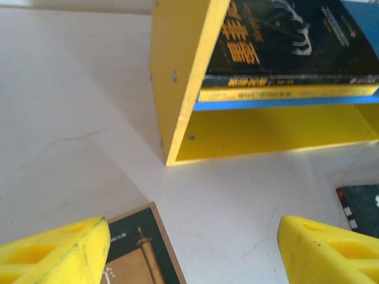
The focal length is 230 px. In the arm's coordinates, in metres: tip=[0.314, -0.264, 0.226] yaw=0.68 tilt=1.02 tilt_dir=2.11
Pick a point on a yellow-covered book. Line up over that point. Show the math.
Yellow-covered book: pixel (284, 94)
Going straight down, the gripper lands at: (154, 264)
Gap right in the image ~ 0.104 m
Gap up in the image ~ 0.140 m
Image right, in the arm's axes = (cos(yaw), sin(yaw)) = (cos(0.68), sin(0.68)) = (0.778, 0.629)
Image up, in the arm's axes = (-sin(yaw), cos(yaw)) = (-0.629, 0.778)
Move = gap right * image right + gap up * image up = 0.104 * (0.778, 0.629) + 0.140 * (-0.629, 0.778) = (-0.007, 0.174) m
Goal = tip + move = (0.314, -0.264) + (-0.007, 0.174) = (0.307, -0.090) m
Distance to move = sqrt((-0.007)**2 + 0.174**2) = 0.174 m
Lined up already (within 0.02 m)? 0.174 >= 0.02, so no
